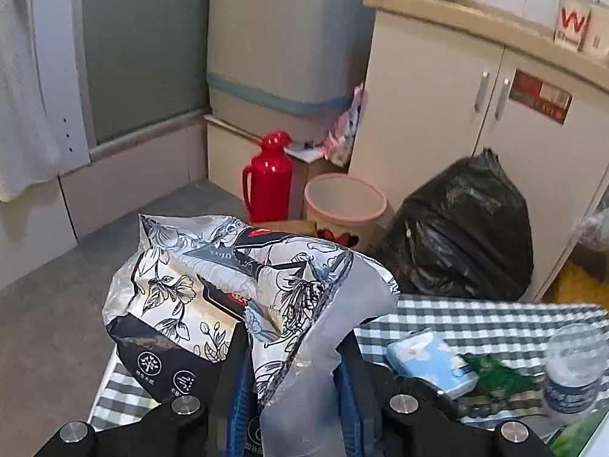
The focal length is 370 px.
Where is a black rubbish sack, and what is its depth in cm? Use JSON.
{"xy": [458, 239], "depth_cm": 81.7}
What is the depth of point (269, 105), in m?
1.066
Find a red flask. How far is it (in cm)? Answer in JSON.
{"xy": [270, 171], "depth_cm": 101.1}
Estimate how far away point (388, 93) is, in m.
0.925
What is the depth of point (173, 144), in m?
1.273
